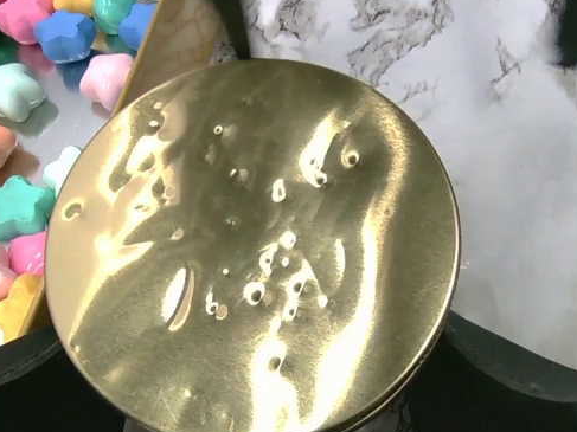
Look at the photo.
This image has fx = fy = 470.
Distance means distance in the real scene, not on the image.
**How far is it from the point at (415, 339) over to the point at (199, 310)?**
Around 3.9 centimetres.

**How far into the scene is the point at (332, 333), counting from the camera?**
Around 8.1 centimetres.

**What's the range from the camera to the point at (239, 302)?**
Around 8.4 centimetres.

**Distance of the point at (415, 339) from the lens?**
Around 8.0 centimetres.

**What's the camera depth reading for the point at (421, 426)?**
Around 12.4 centimetres.

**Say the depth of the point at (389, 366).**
Around 7.8 centimetres.

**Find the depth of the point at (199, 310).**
Around 8.3 centimetres.

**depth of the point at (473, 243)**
Around 16.3 centimetres.

